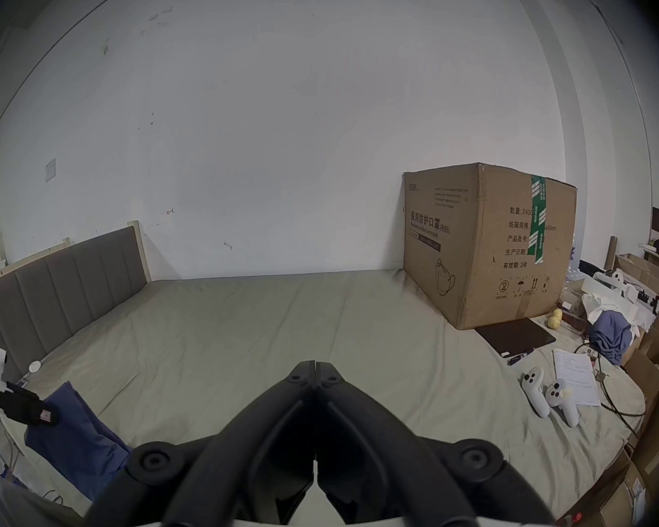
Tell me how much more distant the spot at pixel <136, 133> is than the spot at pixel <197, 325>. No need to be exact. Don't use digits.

Twenty-one centimetres

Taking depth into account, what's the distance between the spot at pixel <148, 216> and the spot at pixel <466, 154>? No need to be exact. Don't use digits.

One hundred eighty-one centimetres

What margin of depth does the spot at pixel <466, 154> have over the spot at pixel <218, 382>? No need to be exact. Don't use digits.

Fifty-seven centimetres

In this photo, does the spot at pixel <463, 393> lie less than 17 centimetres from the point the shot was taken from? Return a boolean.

False

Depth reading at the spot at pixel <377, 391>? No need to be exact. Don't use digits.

Forty-four centimetres

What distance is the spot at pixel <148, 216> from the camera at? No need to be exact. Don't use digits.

One hundred six centimetres

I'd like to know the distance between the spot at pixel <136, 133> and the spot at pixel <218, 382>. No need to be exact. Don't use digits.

One hundred forty-three centimetres

